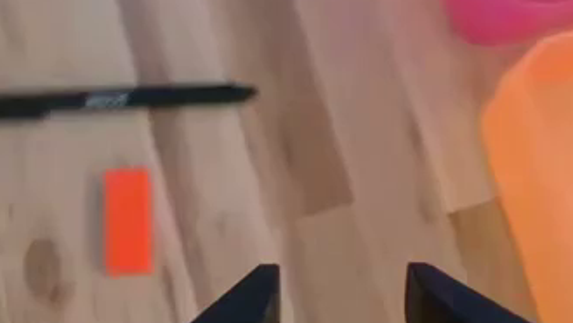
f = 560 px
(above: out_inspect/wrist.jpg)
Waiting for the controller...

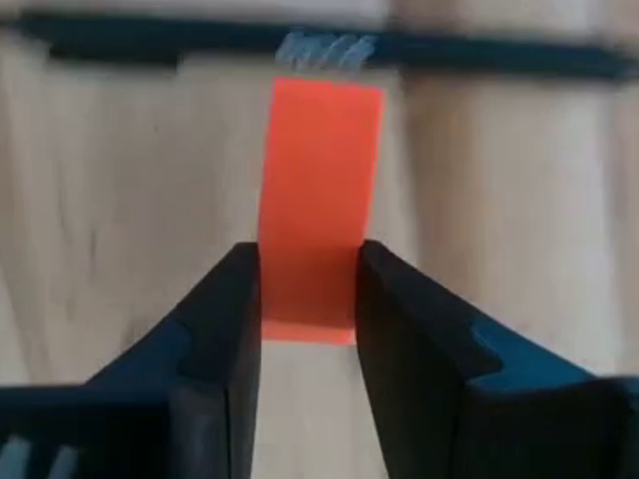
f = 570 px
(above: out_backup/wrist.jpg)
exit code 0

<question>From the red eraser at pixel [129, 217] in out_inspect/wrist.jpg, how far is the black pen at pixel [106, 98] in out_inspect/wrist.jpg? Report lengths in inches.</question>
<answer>2.4</answer>
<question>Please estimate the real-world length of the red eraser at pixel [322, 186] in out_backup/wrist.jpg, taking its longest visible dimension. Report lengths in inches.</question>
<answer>1.7</answer>
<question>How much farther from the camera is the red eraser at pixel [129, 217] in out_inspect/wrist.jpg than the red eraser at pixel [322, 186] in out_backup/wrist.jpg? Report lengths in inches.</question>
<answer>7.1</answer>
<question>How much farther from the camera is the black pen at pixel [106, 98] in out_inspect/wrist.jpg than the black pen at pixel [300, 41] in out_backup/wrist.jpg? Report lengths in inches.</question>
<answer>6.0</answer>
